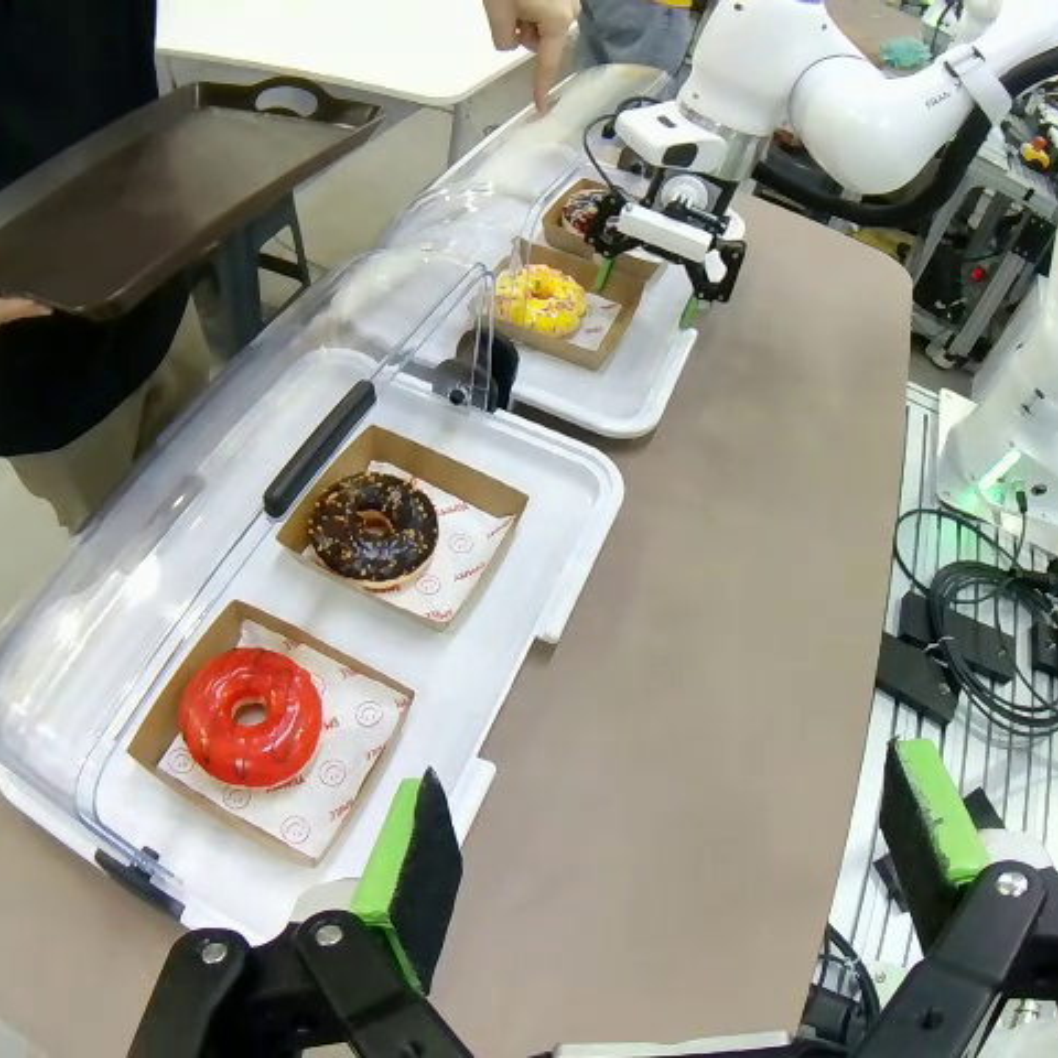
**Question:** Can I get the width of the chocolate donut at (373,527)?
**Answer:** 0.093 m

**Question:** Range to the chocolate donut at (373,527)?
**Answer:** 0.557 m

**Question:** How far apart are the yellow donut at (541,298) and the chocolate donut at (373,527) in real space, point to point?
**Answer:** 0.316 m

